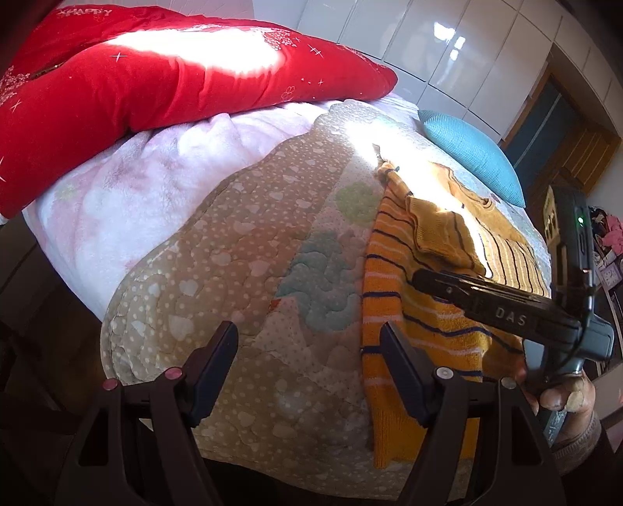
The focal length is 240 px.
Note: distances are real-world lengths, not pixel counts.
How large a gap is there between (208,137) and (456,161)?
0.644m

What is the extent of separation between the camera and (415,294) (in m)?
0.197

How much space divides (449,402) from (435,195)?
1.213 ft

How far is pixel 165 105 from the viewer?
21.0 cm

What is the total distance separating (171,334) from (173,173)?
0.172 m

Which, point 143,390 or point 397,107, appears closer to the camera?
point 143,390

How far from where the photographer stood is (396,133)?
0.505 metres

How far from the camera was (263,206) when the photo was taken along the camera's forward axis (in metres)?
0.210

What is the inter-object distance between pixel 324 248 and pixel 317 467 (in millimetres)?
176

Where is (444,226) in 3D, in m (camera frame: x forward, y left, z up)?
(0.255, -0.165, 0.042)

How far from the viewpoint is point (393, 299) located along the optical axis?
0.160m

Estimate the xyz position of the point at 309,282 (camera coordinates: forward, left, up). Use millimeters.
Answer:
(170, 0, -15)

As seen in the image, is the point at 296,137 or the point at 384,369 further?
the point at 296,137

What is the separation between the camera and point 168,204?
0.587 ft

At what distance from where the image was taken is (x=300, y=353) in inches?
5.48

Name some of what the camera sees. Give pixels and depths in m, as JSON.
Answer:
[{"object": "quilted cover", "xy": [241, 273], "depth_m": 0.159}, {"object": "red pillow", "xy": [164, 82], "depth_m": 0.181}, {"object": "pale fleece blanket", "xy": [129, 202], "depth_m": 0.162}, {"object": "blue cushion", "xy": [475, 156], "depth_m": 0.530}, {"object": "yellow striped sweater", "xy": [409, 308], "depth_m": 0.182}]

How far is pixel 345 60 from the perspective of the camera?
444 millimetres

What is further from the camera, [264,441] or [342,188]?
[342,188]
